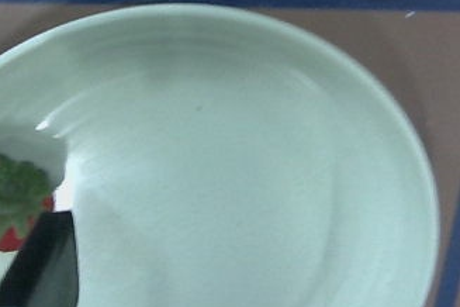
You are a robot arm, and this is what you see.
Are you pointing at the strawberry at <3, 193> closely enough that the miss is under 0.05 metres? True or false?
False
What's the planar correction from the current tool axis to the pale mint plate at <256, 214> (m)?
0.001 metres to the left; 0.037 metres down
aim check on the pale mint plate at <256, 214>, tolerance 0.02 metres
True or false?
False
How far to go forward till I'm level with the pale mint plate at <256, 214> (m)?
0.086 metres
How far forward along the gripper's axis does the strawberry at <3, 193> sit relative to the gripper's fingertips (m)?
0.049 metres
